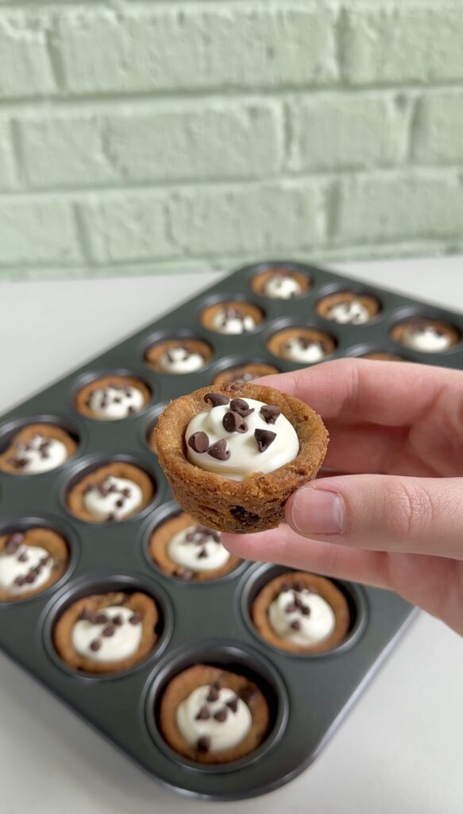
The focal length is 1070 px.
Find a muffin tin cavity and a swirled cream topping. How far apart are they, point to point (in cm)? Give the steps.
Muffin tin cavity: at (229, 664), depth ≈ 36.0 cm
Swirled cream topping: at (240, 437), depth ≈ 28.7 cm
Offset in the image plane ≈ 7.8 cm
Depth offset = 36.0 − 28.7 = 7.3 cm
Straight-line distance = √(offset in the image plane² + depth offset²) = √(7.8² + 7.3²) = 10.7 cm
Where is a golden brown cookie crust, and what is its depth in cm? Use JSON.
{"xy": [256, 487], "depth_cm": 27.8}
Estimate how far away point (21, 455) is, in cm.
43.9
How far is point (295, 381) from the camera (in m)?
0.348
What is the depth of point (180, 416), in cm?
30.4
